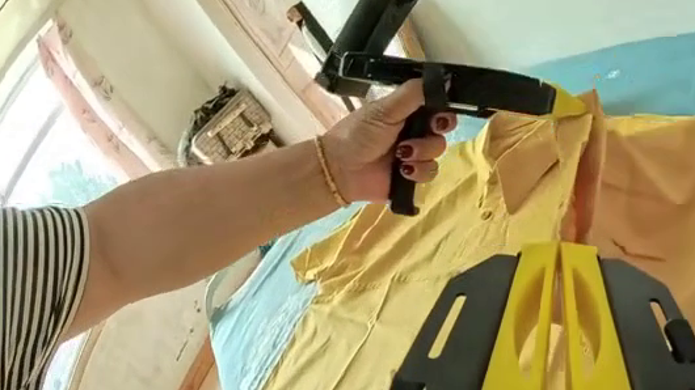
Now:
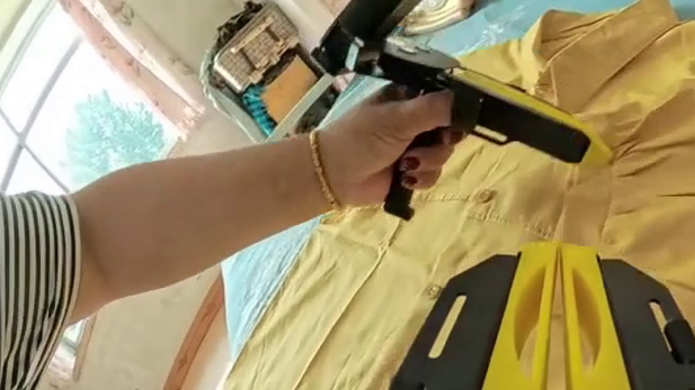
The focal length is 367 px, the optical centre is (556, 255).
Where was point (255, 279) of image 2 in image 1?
[250, 354]
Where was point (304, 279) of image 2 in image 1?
[301, 352]
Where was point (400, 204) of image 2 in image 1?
moved
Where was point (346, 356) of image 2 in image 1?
out of view
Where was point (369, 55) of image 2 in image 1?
moved
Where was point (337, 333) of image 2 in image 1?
out of view
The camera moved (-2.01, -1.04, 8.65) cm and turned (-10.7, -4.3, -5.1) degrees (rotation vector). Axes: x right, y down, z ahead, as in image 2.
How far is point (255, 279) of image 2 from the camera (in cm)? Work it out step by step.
In image 1: (250, 354)
Lens distortion: too large to triangulate
Depth by eye ≈ 52.8 cm
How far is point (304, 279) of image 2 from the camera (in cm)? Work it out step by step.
In image 1: (301, 352)
Lens distortion: too large to triangulate
Depth by eye ≈ 42.4 cm
